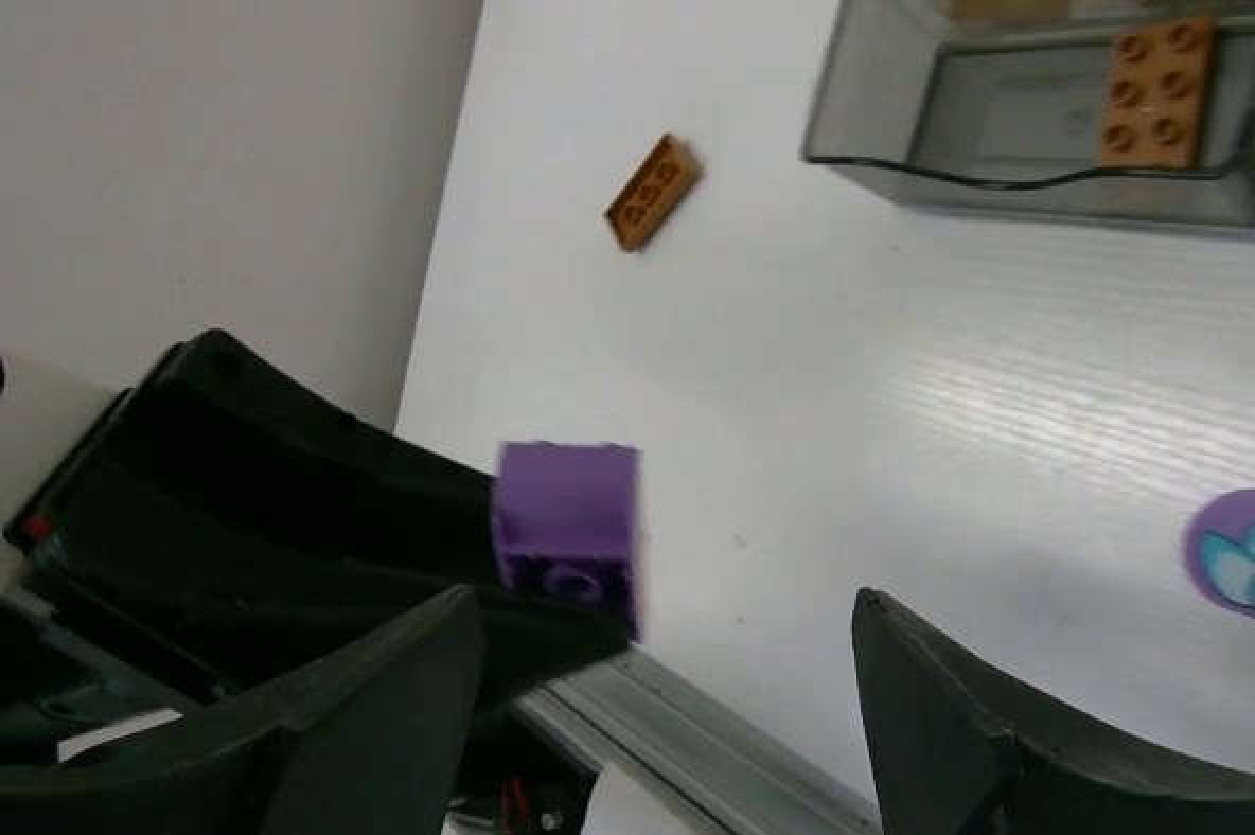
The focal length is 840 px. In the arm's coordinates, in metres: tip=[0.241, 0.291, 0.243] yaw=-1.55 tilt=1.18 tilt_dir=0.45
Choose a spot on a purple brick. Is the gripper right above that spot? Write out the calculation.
Purple brick: pixel (567, 499)
Where the gripper would land: (1112, 609)
Gap right in the image ≈ -0.039 m
Gap up in the image ≈ 0.024 m
Image right, in the arm's axes = (cos(yaw), sin(yaw)) = (cos(-1.55), sin(-1.55)) = (0.021, -1.000)
Image up, in the arm's axes = (-sin(yaw), cos(yaw)) = (1.000, 0.021)
Move = gap right × image right + gap up × image up = -0.039 × (0.021, -1.000) + 0.024 × (1.000, 0.021) = (0.023, 0.040) m
Target = tip + move = (0.241, 0.291) + (0.023, 0.040) = (0.264, 0.331) m
Distance to move = √(0.023² + 0.040²) = 0.046 m
Lined up (within 0.02 m)? 0.046 ≥ 0.02, so no
